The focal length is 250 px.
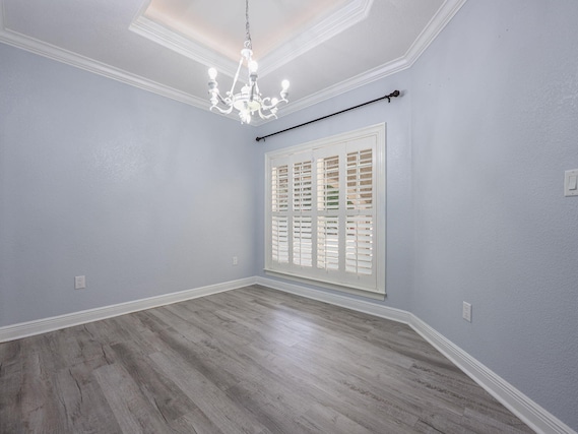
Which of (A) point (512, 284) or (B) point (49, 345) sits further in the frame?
(B) point (49, 345)

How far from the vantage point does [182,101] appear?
321 centimetres

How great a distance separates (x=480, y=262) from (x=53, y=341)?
3388mm

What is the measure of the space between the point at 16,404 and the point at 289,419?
1561 mm

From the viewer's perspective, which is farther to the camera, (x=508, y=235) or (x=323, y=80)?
(x=323, y=80)

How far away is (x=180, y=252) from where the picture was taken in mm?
3193

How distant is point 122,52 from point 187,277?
8.34ft

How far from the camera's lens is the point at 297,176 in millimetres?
3505

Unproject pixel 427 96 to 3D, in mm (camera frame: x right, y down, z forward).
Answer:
(1219, -1069, 2244)

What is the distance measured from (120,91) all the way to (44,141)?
91 centimetres

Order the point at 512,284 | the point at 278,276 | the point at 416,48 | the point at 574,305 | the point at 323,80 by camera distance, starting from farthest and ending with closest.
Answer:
the point at 278,276
the point at 323,80
the point at 416,48
the point at 512,284
the point at 574,305

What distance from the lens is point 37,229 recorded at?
224cm

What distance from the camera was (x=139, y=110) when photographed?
2866 millimetres

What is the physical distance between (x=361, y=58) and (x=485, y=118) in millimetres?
1419

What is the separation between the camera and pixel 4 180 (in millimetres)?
2093

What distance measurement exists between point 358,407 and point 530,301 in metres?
1.07

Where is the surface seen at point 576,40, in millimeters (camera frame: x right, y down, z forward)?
(1263, -777, 1129)

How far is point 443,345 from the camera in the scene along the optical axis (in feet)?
6.45

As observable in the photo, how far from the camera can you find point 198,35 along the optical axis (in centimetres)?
248

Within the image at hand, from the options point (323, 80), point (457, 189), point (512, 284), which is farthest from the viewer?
point (323, 80)

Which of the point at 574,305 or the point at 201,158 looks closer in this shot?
the point at 574,305

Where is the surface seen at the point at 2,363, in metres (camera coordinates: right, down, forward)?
(-2.08, 1.06, 1.78)

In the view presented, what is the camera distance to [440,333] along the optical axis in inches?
80.0
